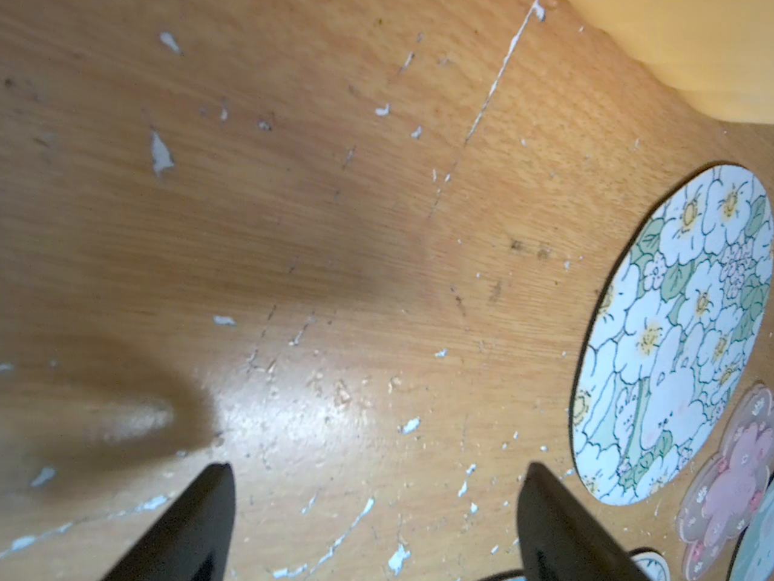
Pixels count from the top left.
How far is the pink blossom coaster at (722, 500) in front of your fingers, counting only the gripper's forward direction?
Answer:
Around 0.135 metres forward.
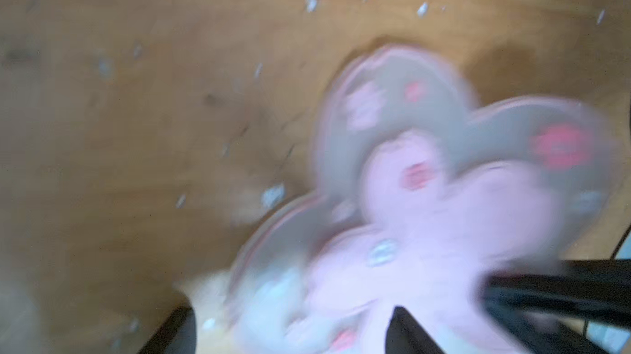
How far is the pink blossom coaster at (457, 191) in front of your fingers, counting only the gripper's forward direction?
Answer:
Around 0.046 metres forward.
